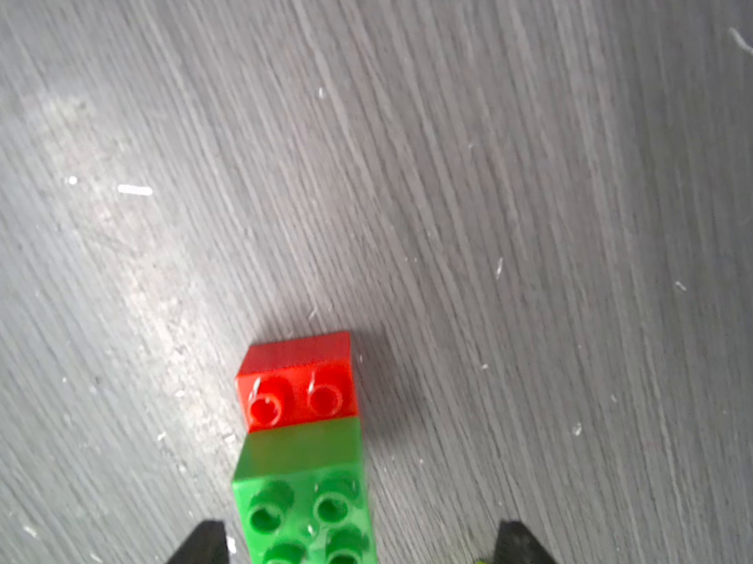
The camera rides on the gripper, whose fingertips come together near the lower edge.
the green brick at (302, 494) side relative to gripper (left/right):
left
